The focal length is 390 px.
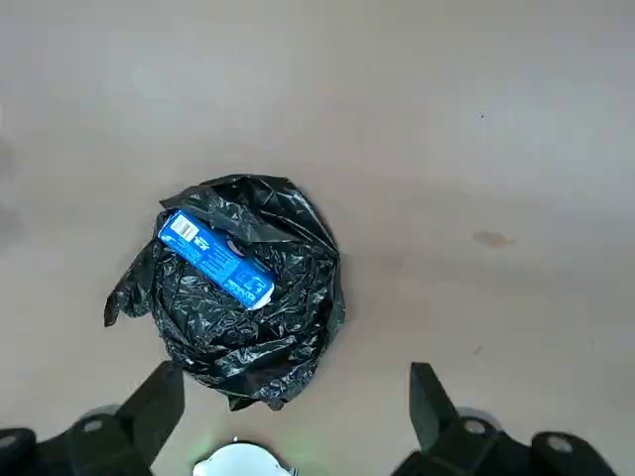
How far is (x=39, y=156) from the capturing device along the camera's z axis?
58.2 centimetres

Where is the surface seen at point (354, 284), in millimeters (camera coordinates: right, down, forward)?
(59, 67, 640)

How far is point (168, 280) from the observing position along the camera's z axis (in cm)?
62.5

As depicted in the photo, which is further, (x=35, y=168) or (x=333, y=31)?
(x=35, y=168)

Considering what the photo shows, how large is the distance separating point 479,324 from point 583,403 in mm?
268

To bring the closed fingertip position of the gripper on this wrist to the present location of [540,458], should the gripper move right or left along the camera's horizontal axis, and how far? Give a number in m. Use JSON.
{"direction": "right", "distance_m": 0.059}

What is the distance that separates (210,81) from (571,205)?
585 millimetres

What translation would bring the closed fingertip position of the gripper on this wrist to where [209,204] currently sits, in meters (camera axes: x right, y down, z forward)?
(-0.138, -0.103, 0.360)

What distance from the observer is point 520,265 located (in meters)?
0.632

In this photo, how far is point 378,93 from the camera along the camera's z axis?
558mm

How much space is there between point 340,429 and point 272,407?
170mm

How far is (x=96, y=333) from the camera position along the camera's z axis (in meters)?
0.665

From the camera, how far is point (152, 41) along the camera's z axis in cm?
53.8

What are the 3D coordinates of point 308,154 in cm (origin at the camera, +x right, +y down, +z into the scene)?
(-1.7, -13.5, 58.2)

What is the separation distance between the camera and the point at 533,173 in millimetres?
590

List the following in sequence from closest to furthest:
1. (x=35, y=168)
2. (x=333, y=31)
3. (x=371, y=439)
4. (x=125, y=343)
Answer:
1. (x=333, y=31)
2. (x=35, y=168)
3. (x=125, y=343)
4. (x=371, y=439)

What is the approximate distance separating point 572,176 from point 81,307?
0.828 m

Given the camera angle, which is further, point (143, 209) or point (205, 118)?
point (143, 209)

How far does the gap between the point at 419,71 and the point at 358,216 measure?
8.96 inches

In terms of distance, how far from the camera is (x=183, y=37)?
1.762ft

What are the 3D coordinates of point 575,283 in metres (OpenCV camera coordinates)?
(0.431, 0.067, 0.641)

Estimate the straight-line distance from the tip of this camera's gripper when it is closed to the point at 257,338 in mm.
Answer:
518

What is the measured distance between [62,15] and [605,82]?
77.7 cm

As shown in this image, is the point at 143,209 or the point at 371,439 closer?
the point at 143,209

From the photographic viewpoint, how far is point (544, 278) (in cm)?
63.8

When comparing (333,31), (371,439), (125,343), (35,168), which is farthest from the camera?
(371,439)

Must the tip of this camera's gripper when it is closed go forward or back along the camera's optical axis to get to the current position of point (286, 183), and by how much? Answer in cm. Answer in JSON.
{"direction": "forward", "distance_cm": 42.3}
